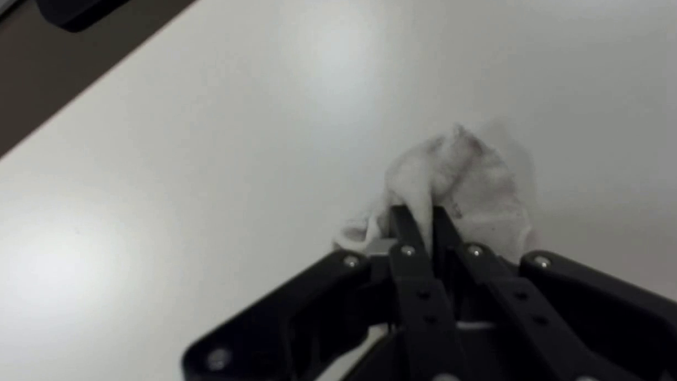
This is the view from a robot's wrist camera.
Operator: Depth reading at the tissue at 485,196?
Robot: 6.6 inches
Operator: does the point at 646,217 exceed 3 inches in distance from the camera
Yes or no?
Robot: yes
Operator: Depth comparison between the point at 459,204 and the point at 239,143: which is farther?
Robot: the point at 239,143
